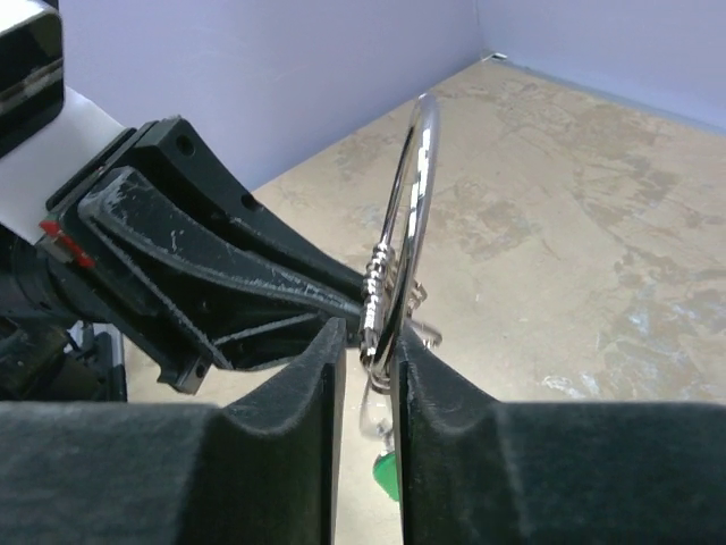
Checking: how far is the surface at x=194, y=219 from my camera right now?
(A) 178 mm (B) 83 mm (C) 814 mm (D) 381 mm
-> A
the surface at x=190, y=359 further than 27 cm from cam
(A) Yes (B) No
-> B
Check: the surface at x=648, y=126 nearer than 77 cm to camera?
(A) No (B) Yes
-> B
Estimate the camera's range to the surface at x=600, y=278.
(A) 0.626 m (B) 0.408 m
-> B
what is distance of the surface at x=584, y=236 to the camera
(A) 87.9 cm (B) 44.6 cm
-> B
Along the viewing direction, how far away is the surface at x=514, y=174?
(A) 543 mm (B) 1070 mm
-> A
